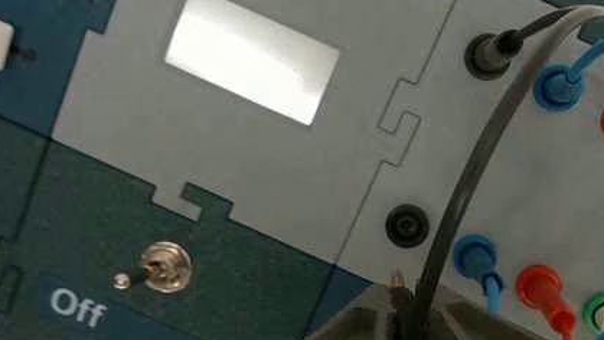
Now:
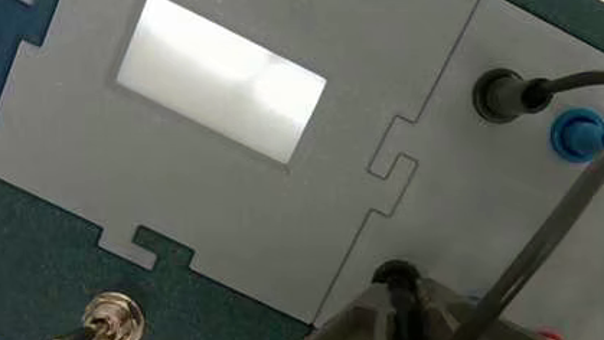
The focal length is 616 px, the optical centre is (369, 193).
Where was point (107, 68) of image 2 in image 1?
[157, 50]
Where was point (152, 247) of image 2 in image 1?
[197, 200]
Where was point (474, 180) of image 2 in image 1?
[470, 132]
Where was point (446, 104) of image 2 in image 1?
[442, 66]
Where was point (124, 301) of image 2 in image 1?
[175, 249]
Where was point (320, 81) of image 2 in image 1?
[335, 53]
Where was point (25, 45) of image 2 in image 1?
[91, 33]
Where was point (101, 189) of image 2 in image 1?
[154, 152]
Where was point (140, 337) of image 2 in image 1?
[188, 280]
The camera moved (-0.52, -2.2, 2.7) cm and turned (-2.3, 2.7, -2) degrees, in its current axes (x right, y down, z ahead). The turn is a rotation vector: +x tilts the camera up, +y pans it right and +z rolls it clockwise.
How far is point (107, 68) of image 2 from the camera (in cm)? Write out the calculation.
Match in image 1: (157, 50)
Lens distortion: small
With the camera's turn undone = (157, 50) rotated by (2.3, -2.7, 2) degrees = (127, 13)
Parallax in y = 13 - 68 = -55 px
Pixels from centre = 13 - 193 = -180 px
Depth = (focal length * move down - pixels from centre * move ahead) / parallax = (616 * (-2.2) - (-180) * 2.7) / (-55) = (-1355.2 - (-486)) / (-55) = -869.2 / (-55) = 15.8 cm
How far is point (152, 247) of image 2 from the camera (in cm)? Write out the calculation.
Match in image 1: (197, 200)
Lens distortion: small
With the camera's turn undone = (197, 200) rotated by (2.3, -2.7, 2) degrees = (165, 169)
Parallax in y = 169 - 247 = -78 px
Pixels from centre = 169 - 193 = -24 px
Depth = (focal length * move down - pixels from centre * move ahead) / parallax = (616 * (-2.2) - (-24) * 2.7) / (-78) = (-1355.2 - (-64.8)) / (-78) = -1290.4 / (-78) = 16.5 cm
